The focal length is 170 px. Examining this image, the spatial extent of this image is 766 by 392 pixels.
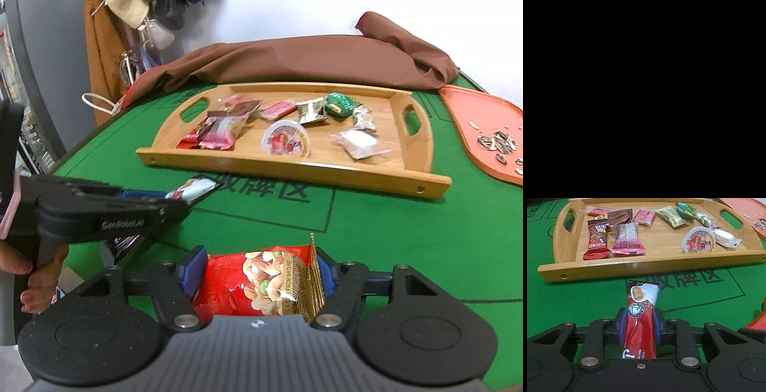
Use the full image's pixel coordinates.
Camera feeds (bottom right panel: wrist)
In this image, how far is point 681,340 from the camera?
8.3cm

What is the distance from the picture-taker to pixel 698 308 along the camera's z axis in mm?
195

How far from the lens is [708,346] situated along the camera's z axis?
89mm

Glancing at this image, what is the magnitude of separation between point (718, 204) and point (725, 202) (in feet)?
0.56

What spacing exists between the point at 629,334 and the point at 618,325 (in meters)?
0.03

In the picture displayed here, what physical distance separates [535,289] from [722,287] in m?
0.25

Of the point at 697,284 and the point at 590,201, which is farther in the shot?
the point at 590,201

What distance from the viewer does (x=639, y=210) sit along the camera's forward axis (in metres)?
0.32

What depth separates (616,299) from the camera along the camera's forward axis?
0.19 meters

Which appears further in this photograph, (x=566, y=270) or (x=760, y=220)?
(x=760, y=220)

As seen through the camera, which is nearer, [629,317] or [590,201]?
[629,317]

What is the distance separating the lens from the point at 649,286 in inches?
7.55

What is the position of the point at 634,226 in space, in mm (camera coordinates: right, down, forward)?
(-17, -98, 233)

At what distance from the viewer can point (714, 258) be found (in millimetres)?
221

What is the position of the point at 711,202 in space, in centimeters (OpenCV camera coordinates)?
(17.4, -23.5, 37.3)

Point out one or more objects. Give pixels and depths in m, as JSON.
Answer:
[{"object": "red bar", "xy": [596, 237], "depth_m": 0.226}, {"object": "wooden tray", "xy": [655, 266], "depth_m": 0.209}, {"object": "orange tray", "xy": [763, 218], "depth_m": 0.395}, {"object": "pink packet", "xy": [627, 237], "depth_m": 0.221}, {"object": "round jelly cup", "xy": [698, 239], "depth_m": 0.219}]

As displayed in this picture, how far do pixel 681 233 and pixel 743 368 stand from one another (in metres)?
0.27

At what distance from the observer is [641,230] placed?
0.28 m
